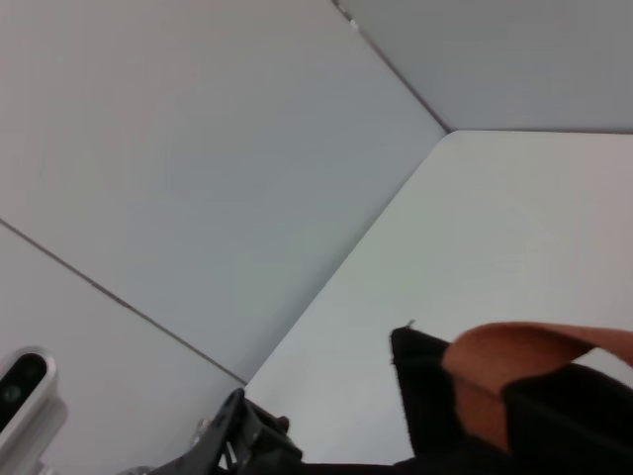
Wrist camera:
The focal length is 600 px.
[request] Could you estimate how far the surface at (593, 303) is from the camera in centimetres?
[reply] 42.5 cm
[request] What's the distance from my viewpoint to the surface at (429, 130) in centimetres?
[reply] 75.1 cm
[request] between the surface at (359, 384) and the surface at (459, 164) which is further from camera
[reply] the surface at (459, 164)
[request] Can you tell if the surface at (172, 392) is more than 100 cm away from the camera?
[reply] no
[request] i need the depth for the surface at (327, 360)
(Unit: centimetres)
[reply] 62.4 cm
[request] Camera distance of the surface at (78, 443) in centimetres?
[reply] 68.3 cm
